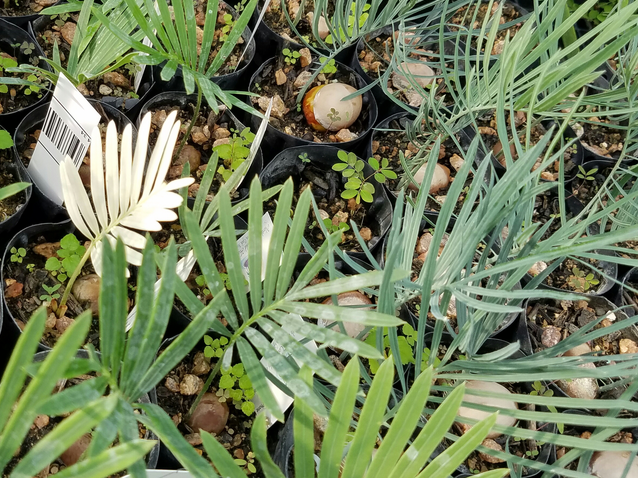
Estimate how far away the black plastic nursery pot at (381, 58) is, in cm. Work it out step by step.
Edges: (355, 69), (441, 70)
Physical size ≈ 7.1 cm
Size in pixels = √((441 − 355)² + (70 − 69)²) = 86 px
Focal length ≈ 570 px
Depth = focal length × physical size ÷ size in pixels = 570 × 7.1 ÷ 86 = 47.1 cm
